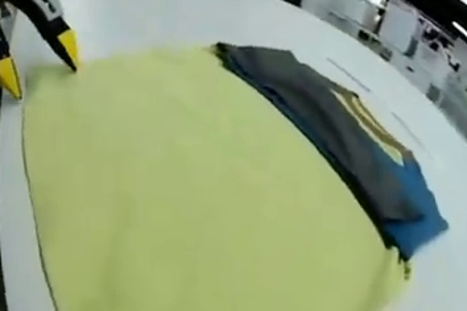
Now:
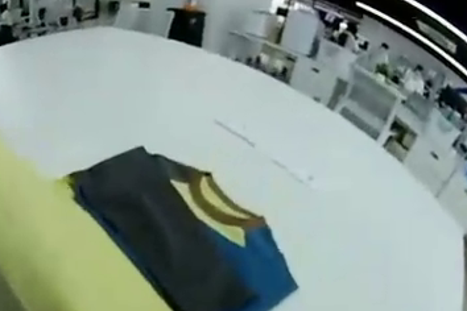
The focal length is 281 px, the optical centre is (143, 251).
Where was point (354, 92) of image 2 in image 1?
[445, 103]
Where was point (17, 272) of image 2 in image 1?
moved
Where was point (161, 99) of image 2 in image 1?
[267, 25]
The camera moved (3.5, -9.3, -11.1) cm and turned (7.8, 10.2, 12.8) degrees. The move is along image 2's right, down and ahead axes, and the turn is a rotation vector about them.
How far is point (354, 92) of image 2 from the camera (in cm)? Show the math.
In image 1: (445, 103)
Lens distortion: too large to triangulate
Estimated depth ≈ 142.9 cm
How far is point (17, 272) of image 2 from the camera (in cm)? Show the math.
In image 1: it moved, so can't triangulate
Estimated depth ≈ 13.8 cm
